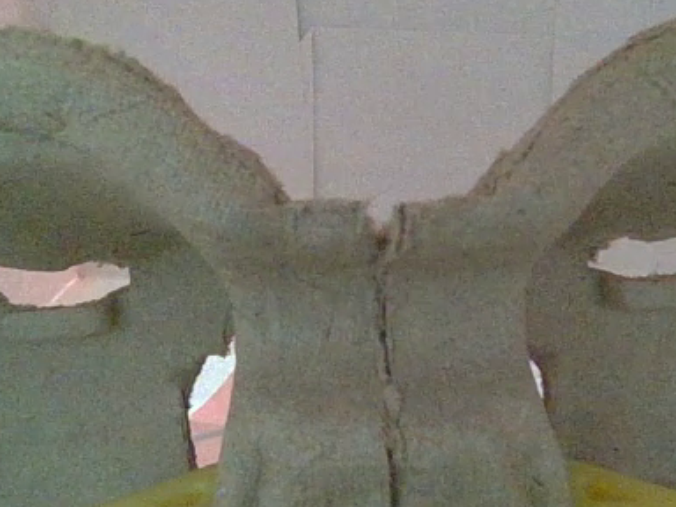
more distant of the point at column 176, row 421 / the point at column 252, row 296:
The point at column 176, row 421
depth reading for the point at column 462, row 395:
6.7 centimetres
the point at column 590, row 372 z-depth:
9.4 centimetres
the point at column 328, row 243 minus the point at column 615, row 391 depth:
-2.9 centimetres
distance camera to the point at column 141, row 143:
6.3 centimetres
